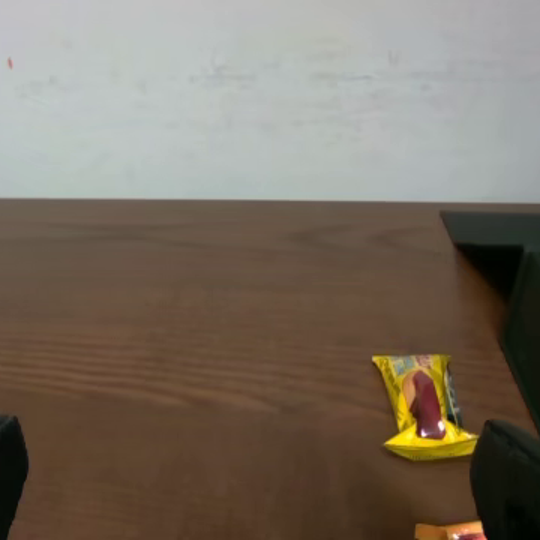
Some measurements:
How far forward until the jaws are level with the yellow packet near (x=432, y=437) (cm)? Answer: 13.2cm
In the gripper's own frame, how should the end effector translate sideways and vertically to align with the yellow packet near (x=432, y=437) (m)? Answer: Right by 0.105m, down by 0.131m
